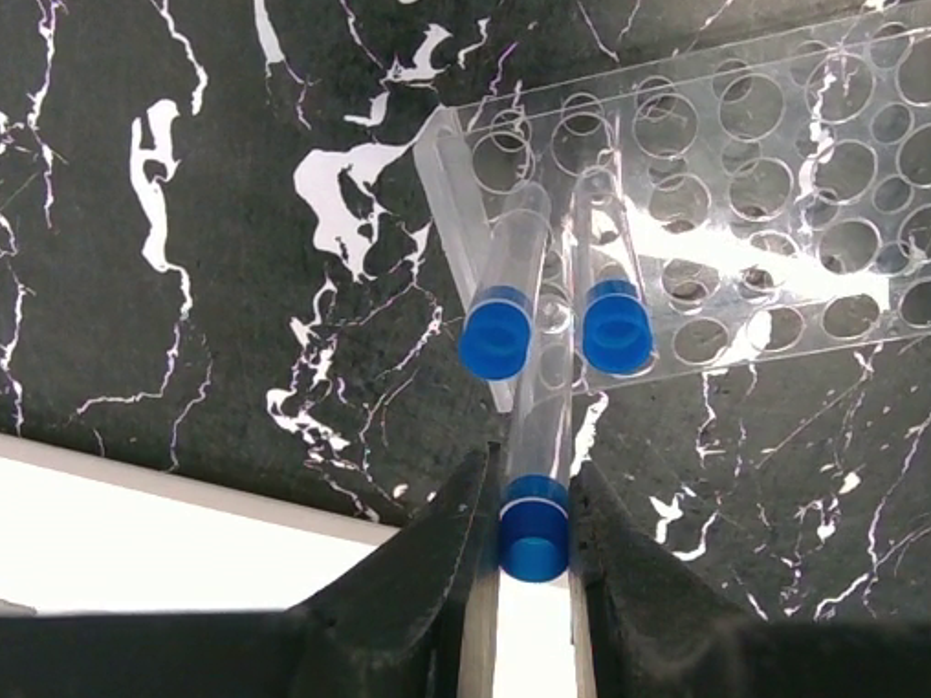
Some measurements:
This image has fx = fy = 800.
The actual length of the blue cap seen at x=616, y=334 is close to 1.8 cm.
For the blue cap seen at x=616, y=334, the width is 1.2 cm.
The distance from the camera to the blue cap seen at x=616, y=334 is 14.6 cm.
